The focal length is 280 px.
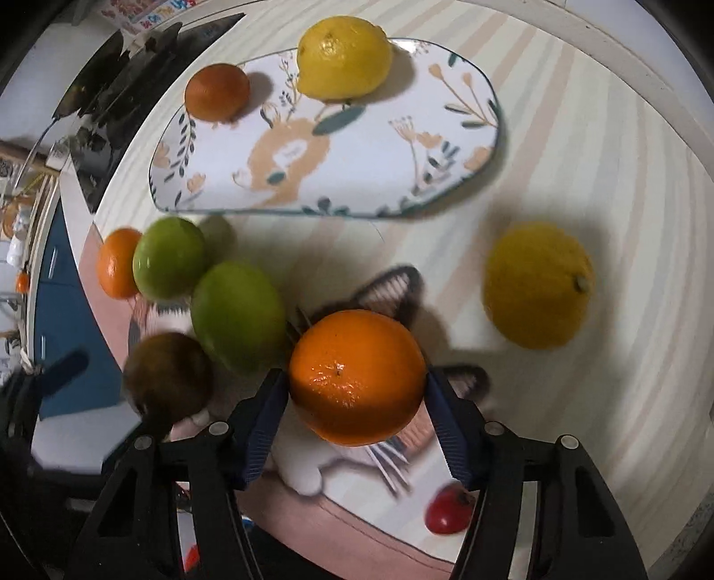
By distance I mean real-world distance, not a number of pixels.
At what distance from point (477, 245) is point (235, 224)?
15.9cm

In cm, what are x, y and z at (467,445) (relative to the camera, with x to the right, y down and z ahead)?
(3.2, 4.0, 6.6)

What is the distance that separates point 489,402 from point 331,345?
9.6cm

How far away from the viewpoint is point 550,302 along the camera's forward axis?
0.084 m

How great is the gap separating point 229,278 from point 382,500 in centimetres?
16.0

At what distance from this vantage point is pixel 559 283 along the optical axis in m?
0.080

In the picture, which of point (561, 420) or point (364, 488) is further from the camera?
point (364, 488)

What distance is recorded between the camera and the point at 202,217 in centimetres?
18.8

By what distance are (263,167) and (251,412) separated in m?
0.159

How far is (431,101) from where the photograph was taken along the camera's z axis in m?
0.141

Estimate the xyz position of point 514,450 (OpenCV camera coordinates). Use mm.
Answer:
(45, 42, 60)

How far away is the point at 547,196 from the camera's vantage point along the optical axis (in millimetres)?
130

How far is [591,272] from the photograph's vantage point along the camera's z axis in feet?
0.262

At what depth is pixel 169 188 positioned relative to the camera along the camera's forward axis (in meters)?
0.178

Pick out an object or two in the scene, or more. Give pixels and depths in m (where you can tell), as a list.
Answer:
- striped counter (603, 156)
- patterned oval plate (357, 179): 0.150 m
- dark orange fruit (217, 92): 0.141 m
- loose lemon (538, 286): 0.086 m
- small red tomato (446, 515): 0.112 m
- large orange (357, 377): 0.097 m

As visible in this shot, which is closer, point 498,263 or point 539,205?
point 498,263

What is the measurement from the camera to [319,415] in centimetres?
10.0
